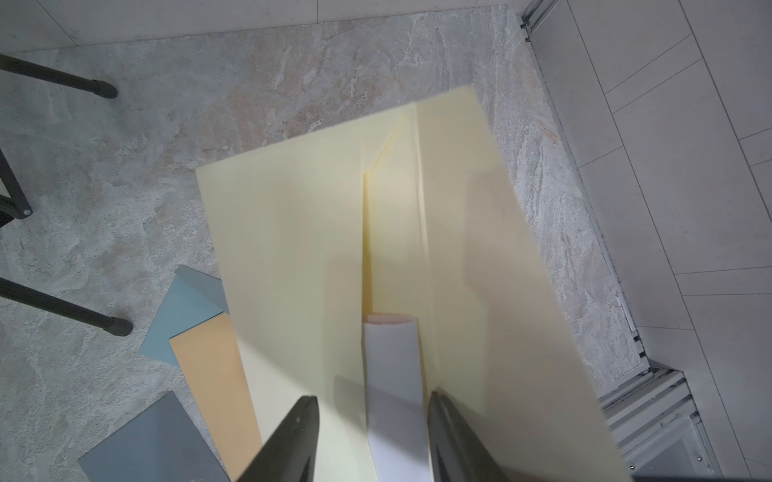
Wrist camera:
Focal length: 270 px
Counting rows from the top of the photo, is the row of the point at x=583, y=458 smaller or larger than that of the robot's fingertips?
larger
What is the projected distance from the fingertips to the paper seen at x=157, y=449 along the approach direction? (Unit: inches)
4.8in
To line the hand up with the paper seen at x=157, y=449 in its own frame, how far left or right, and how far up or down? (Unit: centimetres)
left 25.5cm / down 24.5cm
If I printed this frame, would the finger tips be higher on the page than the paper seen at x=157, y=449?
yes
